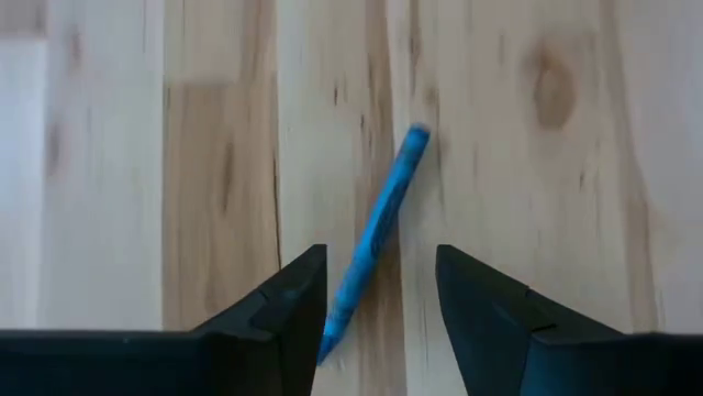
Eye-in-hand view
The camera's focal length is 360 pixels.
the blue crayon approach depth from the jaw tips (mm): 20
